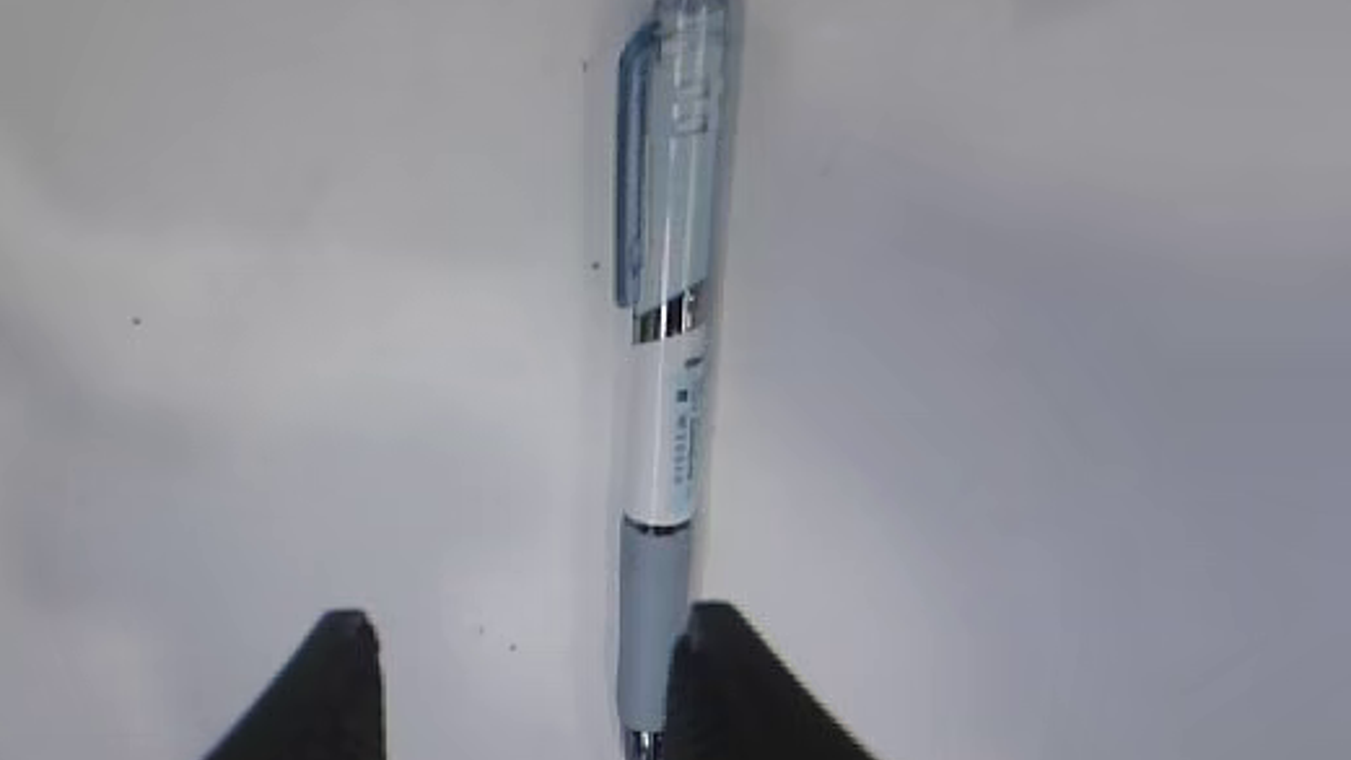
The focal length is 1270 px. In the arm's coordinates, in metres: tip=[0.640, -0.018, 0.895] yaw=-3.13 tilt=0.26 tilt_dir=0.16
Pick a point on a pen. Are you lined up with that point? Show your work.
Pen: at (672, 63)
Spot straight below the gripper: (647, 297)
Error right in the picture: about 0.000 m
Error up in the picture: about 0.035 m
Picture right, in the arm's axes = (cos(yaw), sin(yaw)) = (cos(-3.13), sin(-3.13)) = (-1.000, -0.012)
Picture up, in the arm's axes = (-sin(yaw), cos(yaw)) = (0.012, -1.000)
Move = error right * picture right + error up * picture up = 0.000 * (-1.000, -0.012) + 0.035 * (0.012, -1.000) = (0.000, -0.035) m
Target = tip + move = (0.640, -0.018) + (0.000, -0.035) = (0.640, -0.053) m
Length of the move = sqrt(0.000^2 + (-0.035)^2) = 0.035 m
Lined up (within 0.02 m)? 0.035 >= 0.02, so no
